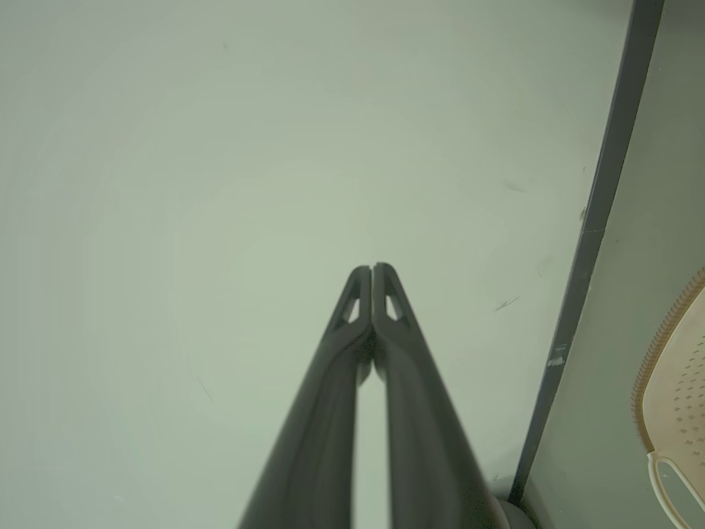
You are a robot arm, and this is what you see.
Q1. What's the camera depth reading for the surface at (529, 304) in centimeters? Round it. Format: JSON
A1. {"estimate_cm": 72}

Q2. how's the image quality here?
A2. The light is soft with a greenish tint, and the near parts of the gripper are blurry.

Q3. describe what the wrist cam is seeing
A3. A dark two-fingered gripper points at a plain pale surface with a dark strip along its right side, and part of a cream perforated object with a handle-like loop shows at the right edge.

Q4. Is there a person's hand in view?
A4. No, no hand visible.

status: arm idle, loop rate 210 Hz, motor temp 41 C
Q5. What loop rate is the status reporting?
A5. 210 Hz

